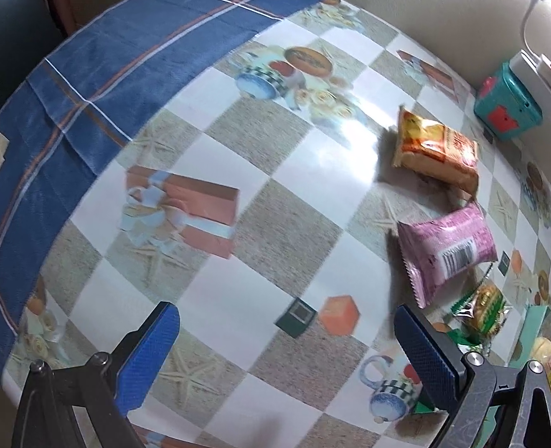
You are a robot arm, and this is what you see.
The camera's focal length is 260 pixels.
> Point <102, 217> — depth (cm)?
16.5 centimeters
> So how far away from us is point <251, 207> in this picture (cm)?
18.1 centimeters
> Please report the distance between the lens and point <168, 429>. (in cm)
13.3 centimeters
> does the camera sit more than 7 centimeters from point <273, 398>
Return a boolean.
True
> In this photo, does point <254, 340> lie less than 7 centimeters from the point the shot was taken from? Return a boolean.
False
